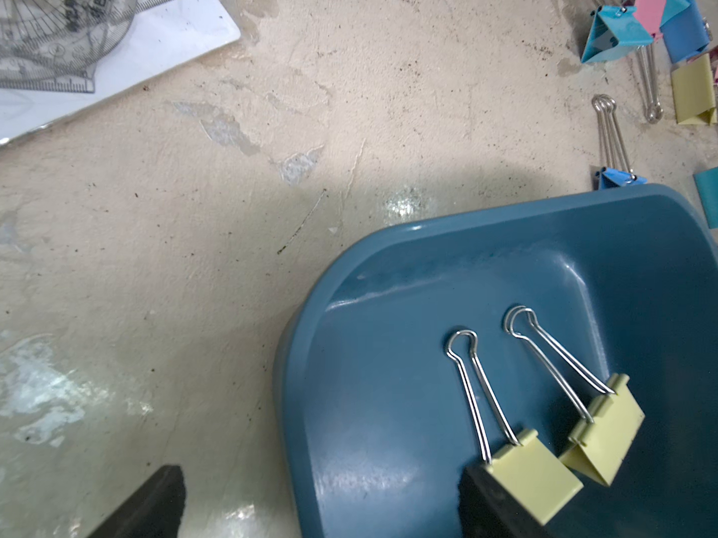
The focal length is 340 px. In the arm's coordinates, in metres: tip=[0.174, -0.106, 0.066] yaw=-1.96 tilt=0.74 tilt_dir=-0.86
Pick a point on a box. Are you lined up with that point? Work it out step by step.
Box: at (380, 364)
Where the gripper would land if lowered straight down: (284, 442)
Gap right in the image ≈ 0.046 m
Gap up in the image ≈ 0.028 m
Image right, in the arm's axes = (cos(yaw), sin(yaw)) = (cos(-1.96), sin(-1.96)) = (-0.379, -0.925)
Image up, in the arm's axes = (-sin(yaw), cos(yaw)) = (0.925, -0.379)
Move = gap right × image right + gap up × image up = 0.046 × (-0.379, -0.925) + 0.028 × (0.925, -0.379) = (0.008, -0.053) m
Goal = tip + move = (0.174, -0.106) + (0.008, -0.053) = (0.182, -0.159) m
Length of the move = √(0.008² + (-0.053)²) = 0.054 m
Lined up (within 0.02 m)? 0.054 ≥ 0.02, so no
